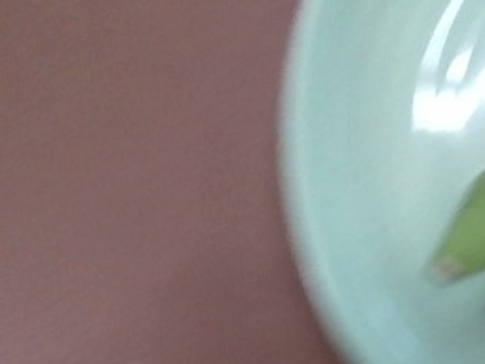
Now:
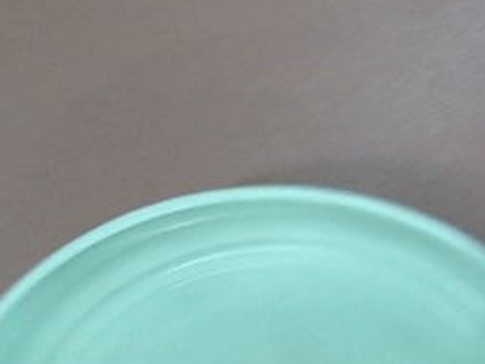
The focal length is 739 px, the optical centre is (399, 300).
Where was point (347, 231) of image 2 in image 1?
out of view
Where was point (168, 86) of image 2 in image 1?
out of view
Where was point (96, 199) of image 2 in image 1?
out of view
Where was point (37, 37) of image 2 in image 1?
out of view
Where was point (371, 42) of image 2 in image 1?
out of view
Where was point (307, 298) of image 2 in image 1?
out of view
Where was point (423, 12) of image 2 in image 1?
out of view
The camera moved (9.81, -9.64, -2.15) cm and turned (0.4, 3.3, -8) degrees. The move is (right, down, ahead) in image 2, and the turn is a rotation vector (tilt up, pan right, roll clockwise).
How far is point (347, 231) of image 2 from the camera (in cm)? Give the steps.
In image 1: out of view, so can't triangulate
Depth ≈ 19.6 cm
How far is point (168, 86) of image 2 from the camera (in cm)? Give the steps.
In image 1: out of view, so can't triangulate
Depth ≈ 20.6 cm
